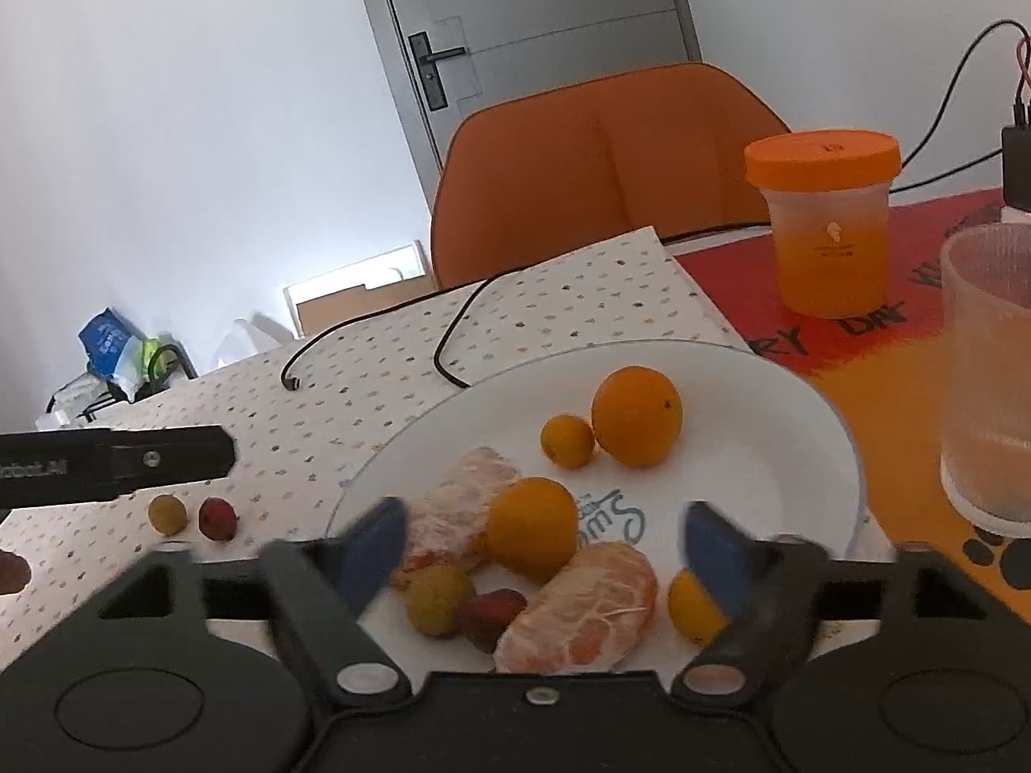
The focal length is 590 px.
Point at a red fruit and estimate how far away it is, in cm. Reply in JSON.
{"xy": [483, 618], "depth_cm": 18.0}
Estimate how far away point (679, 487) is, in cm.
23.4
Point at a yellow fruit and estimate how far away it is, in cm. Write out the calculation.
Position in the image: (532, 521)
Edges: (532, 478), (532, 579)
Span in pixels = 579 − 478 = 101 px
True span ≈ 3.6 cm
Depth = focal length × true span ÷ span in pixels = 590 × 3.6 ÷ 101 = 21.0 cm
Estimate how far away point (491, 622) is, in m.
0.18
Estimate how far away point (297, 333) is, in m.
1.69
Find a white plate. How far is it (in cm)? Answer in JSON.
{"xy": [764, 450], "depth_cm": 22.0}
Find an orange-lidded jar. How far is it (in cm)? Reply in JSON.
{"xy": [822, 182], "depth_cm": 28.6}
